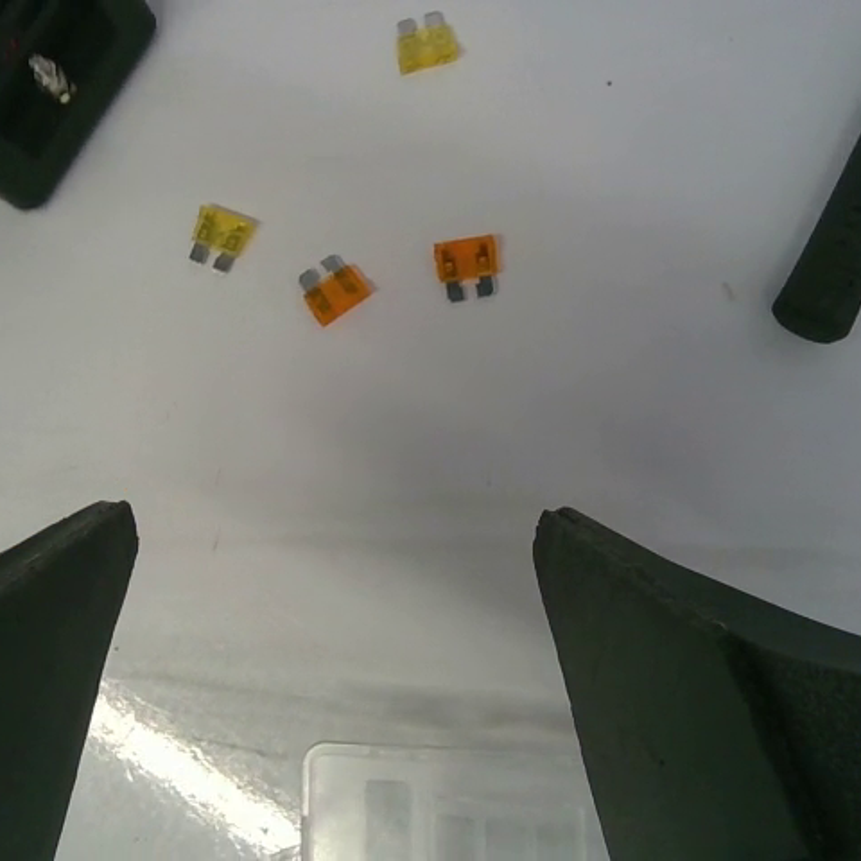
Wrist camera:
* **the orange fuse at pixel x=472, y=259 ahead of fingertips along the tool axis (cm):** 9.9
* **the orange fuse at pixel x=472, y=259 horizontal side vs hand:** right
* **the small yellow fuse at pixel x=433, y=45 distance from fingertips (cm):** 16.7
